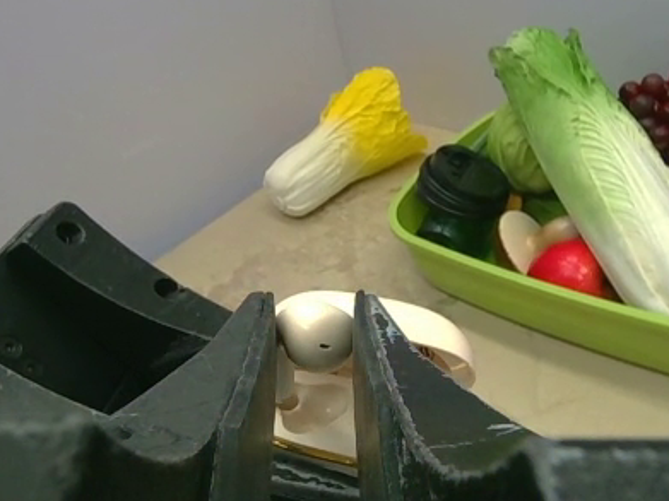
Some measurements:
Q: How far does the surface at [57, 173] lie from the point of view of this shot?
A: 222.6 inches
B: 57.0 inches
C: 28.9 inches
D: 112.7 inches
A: C
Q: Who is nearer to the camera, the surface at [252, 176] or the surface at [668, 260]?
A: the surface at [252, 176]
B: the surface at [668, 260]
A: B
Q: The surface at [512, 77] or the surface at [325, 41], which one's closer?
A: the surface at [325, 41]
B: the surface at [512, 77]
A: B
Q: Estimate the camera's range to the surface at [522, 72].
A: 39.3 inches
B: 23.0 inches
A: B
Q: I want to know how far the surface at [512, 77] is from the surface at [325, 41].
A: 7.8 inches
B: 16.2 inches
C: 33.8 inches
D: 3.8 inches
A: B
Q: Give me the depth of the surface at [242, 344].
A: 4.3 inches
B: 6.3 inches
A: A
